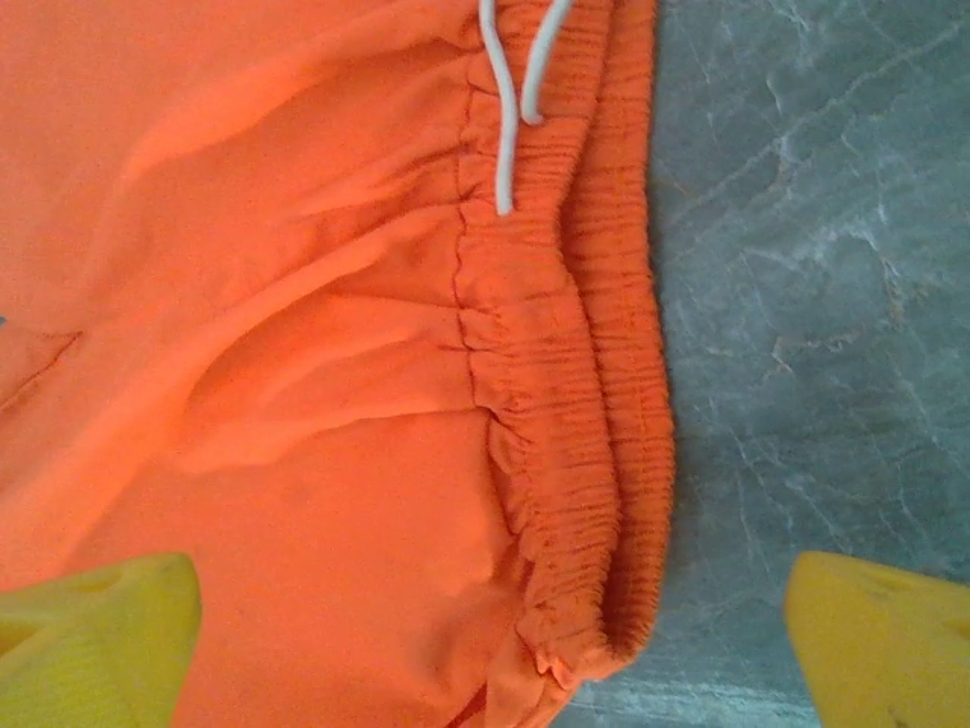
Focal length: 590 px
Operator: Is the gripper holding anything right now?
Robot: No, its two yellow fingers are apart with nothing gripped between them.
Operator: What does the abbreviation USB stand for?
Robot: Universal Serial Bus
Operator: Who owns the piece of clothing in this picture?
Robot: The photo doesn't show who owns it, so I can't tell.
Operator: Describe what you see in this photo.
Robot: An orange garment with a gathered elastic waistband and a white drawstring lies on a grey, marble-patterned surface. Two yellow gripper fingers reach in from the lower left and lower right corners. The fabric is loosely wrinkled and fills much of the view.
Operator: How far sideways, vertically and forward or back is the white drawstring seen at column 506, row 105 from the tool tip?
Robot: 0.2 inches to the right, 2.5 inches up and 5.1 inches forward
